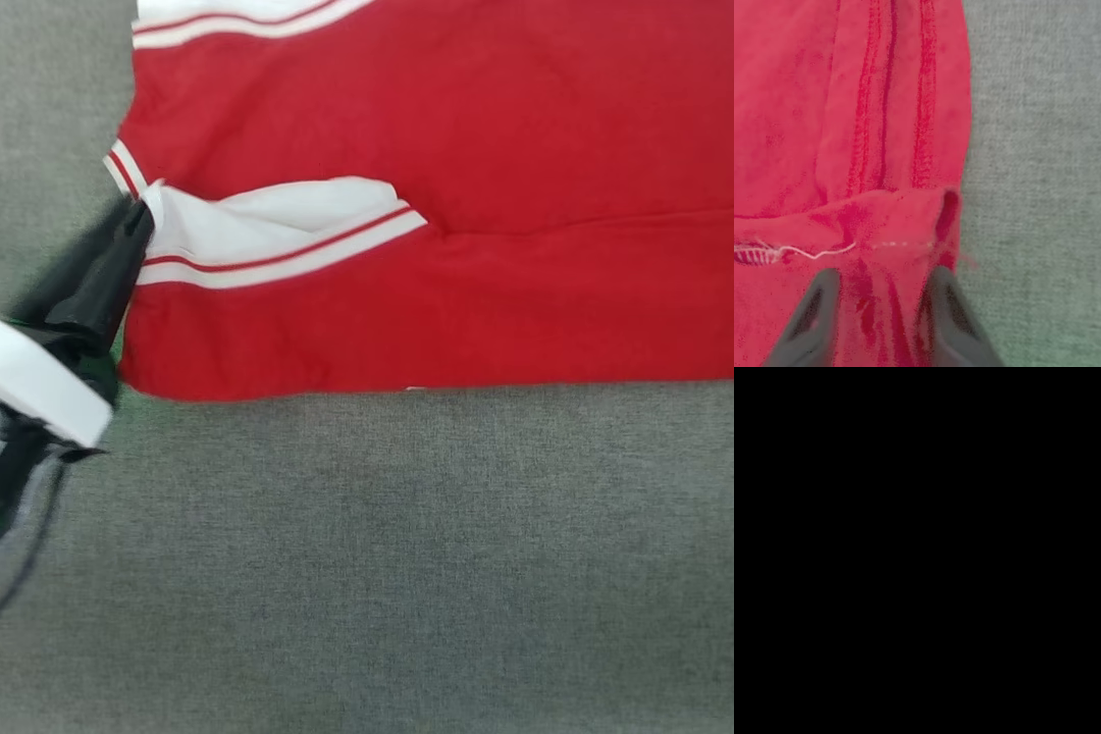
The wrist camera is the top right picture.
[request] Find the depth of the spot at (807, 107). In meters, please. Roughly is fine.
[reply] Depth: 0.15 m.
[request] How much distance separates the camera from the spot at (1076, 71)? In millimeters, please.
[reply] Roughly 148 mm.
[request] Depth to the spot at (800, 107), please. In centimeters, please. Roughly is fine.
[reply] Roughly 15 cm from the viewpoint.
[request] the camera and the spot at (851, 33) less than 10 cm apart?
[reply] no
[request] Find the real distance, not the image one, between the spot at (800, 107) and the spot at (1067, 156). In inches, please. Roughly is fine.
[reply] My estimate is 4 in.
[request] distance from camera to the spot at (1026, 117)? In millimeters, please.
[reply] Somewhere near 142 mm.
